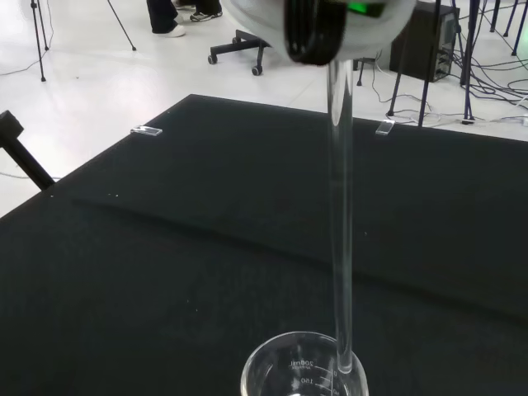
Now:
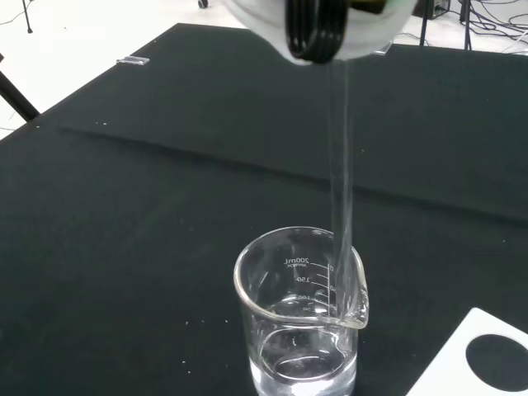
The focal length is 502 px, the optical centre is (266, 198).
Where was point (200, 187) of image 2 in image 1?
[206, 266]
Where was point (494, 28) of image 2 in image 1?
[493, 92]
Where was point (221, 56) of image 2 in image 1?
[231, 130]
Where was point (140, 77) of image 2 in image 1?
[153, 148]
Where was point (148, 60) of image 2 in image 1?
[161, 131]
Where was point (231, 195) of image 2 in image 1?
[237, 276]
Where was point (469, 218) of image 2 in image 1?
[469, 310]
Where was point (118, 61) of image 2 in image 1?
[132, 131]
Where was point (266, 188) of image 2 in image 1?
[271, 269]
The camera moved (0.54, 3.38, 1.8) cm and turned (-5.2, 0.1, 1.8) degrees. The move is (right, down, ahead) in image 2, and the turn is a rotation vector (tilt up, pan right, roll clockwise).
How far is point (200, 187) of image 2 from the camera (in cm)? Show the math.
Match in image 1: (206, 266)
Lens distortion: small
Corrected for the turn = (206, 266) rotated by (5.2, -0.1, -1.8) degrees = (207, 222)
Parallax in y = 222 - 187 = 35 px
Pixels from centre = 222 - 198 = 24 px
Depth = (focal length * move down - pixels from centre * move ahead) / parallax = (502 * 3.38 - 24 * 1.8) / 35 = (1696.76 - 43.2) / 35 = 1653.56 / 35 = 47.2 cm
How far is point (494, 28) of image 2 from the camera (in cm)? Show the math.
Match in image 1: (493, 92)
Lens distortion: small
Corrected for the turn = (493, 92) rotated by (5.2, -0.1, -1.8) degrees = (493, 36)
Parallax in y = 36 - 28 = 8 px, too small to triangulate
Depth ~ 266.4 cm
